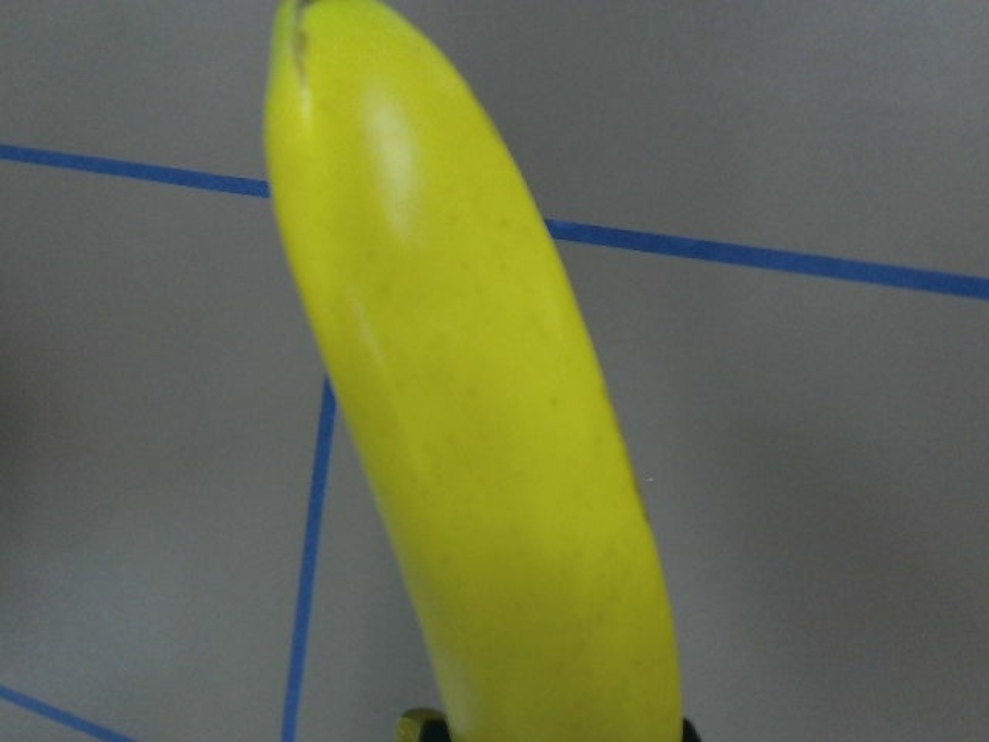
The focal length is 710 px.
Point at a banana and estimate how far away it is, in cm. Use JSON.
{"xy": [452, 333], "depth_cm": 9.4}
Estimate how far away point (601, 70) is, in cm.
37.2
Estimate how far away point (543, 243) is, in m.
0.104
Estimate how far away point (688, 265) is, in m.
0.368
